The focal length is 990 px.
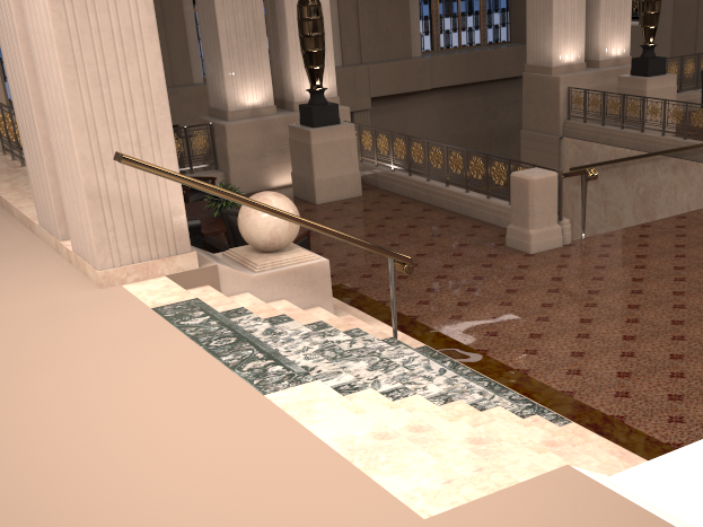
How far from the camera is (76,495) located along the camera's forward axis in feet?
14.4

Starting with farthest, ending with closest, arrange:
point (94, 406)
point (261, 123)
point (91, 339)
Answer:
point (261, 123)
point (91, 339)
point (94, 406)

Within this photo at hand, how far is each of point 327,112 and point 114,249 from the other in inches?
261

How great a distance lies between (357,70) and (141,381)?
17.6 metres

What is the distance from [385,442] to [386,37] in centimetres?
1927

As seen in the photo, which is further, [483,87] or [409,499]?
[483,87]

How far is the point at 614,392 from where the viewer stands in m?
7.22

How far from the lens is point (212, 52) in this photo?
47.5 ft

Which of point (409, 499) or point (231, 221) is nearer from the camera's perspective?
point (409, 499)

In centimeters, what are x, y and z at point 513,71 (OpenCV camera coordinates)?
(392, -455, 2459)

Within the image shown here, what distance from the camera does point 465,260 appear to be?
1067cm

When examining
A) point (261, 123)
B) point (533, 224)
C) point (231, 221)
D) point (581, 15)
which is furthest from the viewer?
point (581, 15)

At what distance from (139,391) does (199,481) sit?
118 cm

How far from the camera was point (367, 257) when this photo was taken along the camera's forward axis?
1101 cm

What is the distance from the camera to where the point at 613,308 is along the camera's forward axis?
8924 mm

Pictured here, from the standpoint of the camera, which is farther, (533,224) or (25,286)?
(533,224)

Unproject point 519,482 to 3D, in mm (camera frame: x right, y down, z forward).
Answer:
(770, 998, 4442)

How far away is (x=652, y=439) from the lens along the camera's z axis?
6460mm

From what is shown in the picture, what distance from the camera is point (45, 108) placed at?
296 inches

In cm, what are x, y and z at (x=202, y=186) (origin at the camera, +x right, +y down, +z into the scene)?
(-98, -49, 683)

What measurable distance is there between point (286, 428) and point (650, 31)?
13.1 metres

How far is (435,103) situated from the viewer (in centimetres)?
2437

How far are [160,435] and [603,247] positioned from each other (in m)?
6.98
